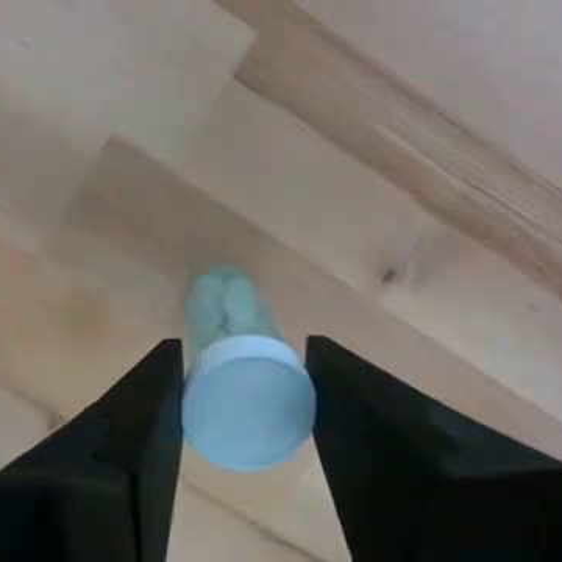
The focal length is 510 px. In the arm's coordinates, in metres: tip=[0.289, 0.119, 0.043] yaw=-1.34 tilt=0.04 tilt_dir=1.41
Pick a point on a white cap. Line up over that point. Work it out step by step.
White cap: pixel (248, 403)
Spot straight below the gripper: (256, 363)
Gap right in the picture ≈ -0.003 m
Gap up in the picture ≈ -0.002 m
Picture right, in the arm's axes = (cos(yaw), sin(yaw)) = (cos(-1.34), sin(-1.34)) = (0.229, -0.973)
Picture up, in the arm's axes = (-sin(yaw), cos(yaw)) = (0.973, 0.229)
Move = gap right × picture right + gap up × picture up = -0.003 × (0.229, -0.973) + (-0.002) × (0.973, 0.229) = (-0.003, 0.002) m
New position = tip + move = (0.289, 0.119) + (-0.003, 0.002) = (0.286, 0.121) m
Length of the move = √((-0.003)² + 0.002²) = 0.004 m
Lined up to begin with (within 0.02 m)? 0.004 < 0.02, so yes
